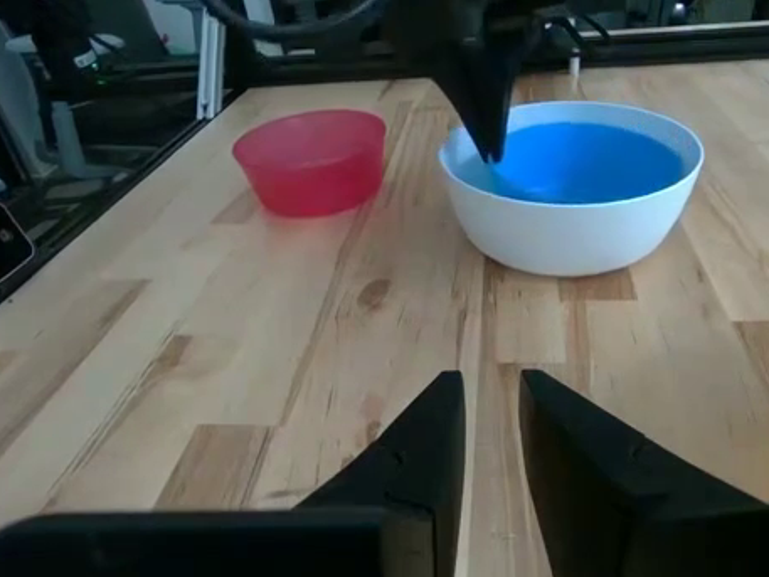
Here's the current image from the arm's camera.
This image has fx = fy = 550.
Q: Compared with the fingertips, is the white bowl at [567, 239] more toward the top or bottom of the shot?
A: Top.
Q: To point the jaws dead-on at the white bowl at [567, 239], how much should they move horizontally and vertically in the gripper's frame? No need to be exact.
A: 6 cm right / 2 cm down.
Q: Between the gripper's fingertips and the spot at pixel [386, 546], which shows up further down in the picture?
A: The spot at pixel [386, 546].
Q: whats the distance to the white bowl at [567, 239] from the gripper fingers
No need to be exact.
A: Approx. 21 cm.
